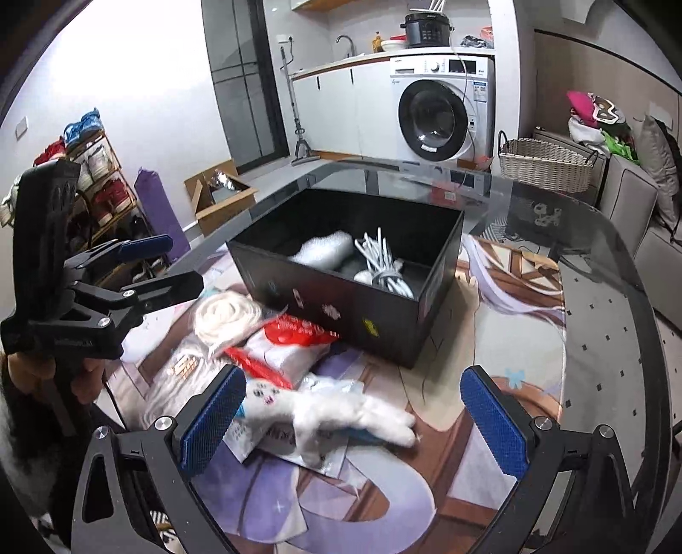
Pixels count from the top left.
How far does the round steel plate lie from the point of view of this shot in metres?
not found
For the spot at pixel column 525, row 209 and the spot at pixel column 348, row 282, whose distance to the camera is larger?
the spot at pixel column 525, row 209
Is there a black open box in this image? Yes or no?
yes
How far does the printed mat at pixel column 490, row 341 sit from the spot at pixel column 329, row 267 in metres?
roughly 0.168 meters
From the camera, how far is the spot at pixel column 191, row 457 in metres?
roughly 0.056 meters
Give a pixel on the white plush toy, and its distance along the optical axis in metres.
column 341, row 414, 0.140 meters
Do you see a red-and-white packet anywhere? Yes or no?
yes
